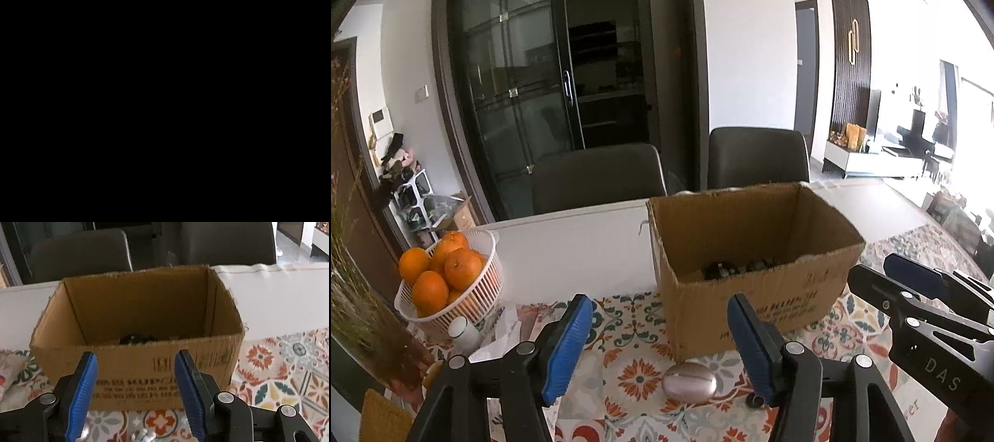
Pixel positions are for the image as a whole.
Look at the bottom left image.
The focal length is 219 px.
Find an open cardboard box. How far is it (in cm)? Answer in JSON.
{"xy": [138, 361], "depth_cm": 21.9}
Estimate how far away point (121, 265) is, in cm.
67.7
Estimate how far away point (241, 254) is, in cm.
73.4
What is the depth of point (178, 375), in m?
0.104
